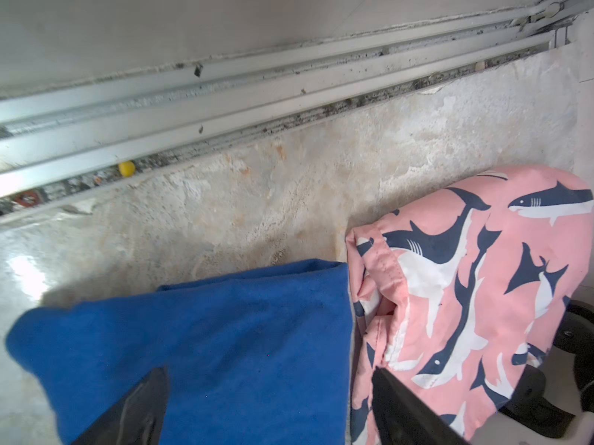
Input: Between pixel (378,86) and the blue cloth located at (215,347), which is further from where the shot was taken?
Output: Pixel (378,86), I'd say.
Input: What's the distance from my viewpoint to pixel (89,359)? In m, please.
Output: It's 0.100 m away.
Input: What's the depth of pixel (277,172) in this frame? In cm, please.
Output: I'd say 16.6 cm.
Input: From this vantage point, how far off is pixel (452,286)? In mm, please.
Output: I'd say 221 mm.
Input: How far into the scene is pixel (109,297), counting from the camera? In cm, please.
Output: 12.3 cm from the camera.
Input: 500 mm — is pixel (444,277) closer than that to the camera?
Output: yes
